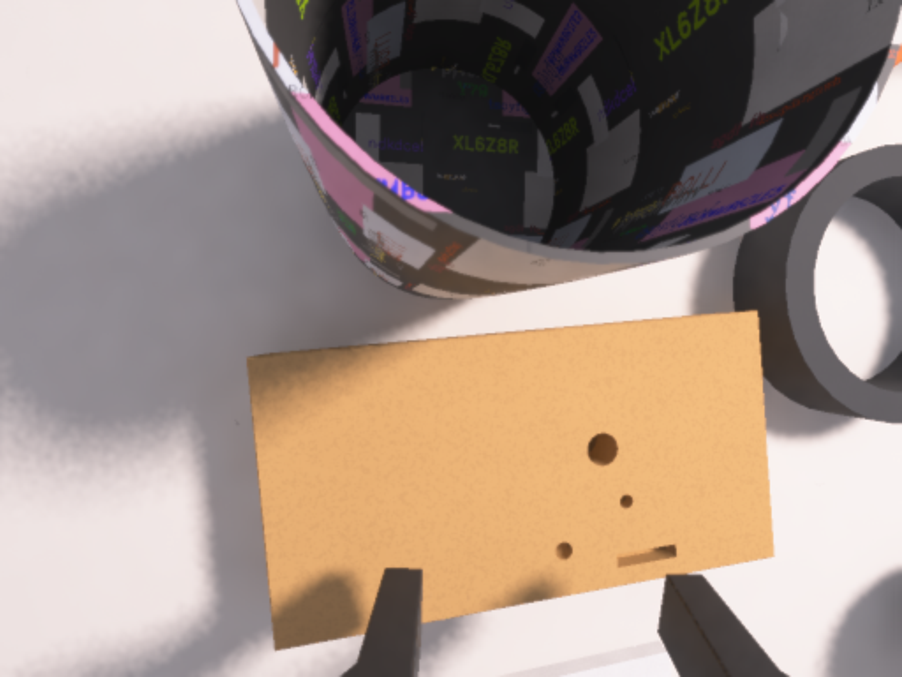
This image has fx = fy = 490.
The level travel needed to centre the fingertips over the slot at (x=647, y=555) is 4.3 cm.
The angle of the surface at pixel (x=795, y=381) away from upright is 0°.
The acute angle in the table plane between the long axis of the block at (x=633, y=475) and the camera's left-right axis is 5°.
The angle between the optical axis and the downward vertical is 10°.
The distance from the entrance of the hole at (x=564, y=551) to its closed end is 0.4 cm.
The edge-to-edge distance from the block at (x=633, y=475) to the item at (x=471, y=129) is 1.1 cm.
